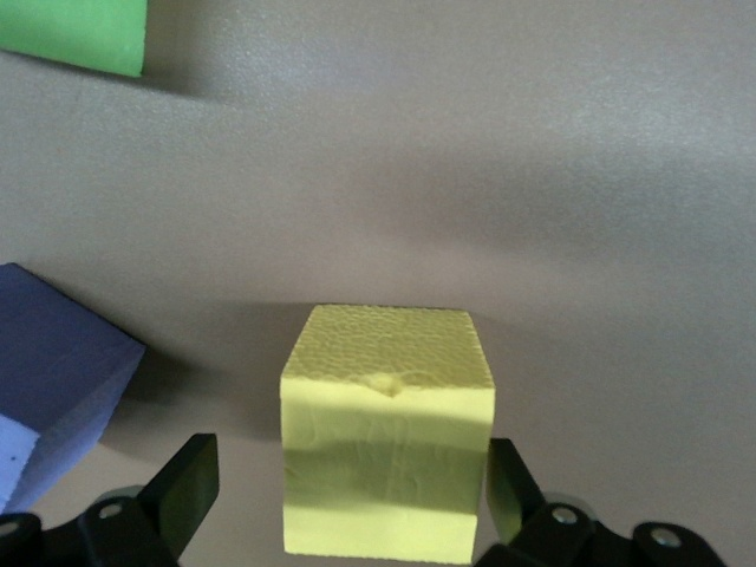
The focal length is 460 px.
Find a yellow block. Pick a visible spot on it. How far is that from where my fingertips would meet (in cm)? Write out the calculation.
Where the fingertips would meet: at (352, 461), depth ≈ 16.4 cm
Yellow block: at (386, 386), depth ≈ 12.5 cm
Ahead = object depth - fingertip depth = 12.5 - 16.4 = -3.9 cm
Right of the fingertips ≈ 1.2 cm
Down from the fingertips ≈ -3.5 cm
Distance = √(ahead² + right² + down²) = √((-3.9)² + 1.2² + (-3.5)²) = 5.4 cm
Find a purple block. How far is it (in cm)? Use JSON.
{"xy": [66, 363], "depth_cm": 15.7}
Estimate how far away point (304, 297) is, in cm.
17.8
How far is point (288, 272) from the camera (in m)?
0.175
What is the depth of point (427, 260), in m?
0.171
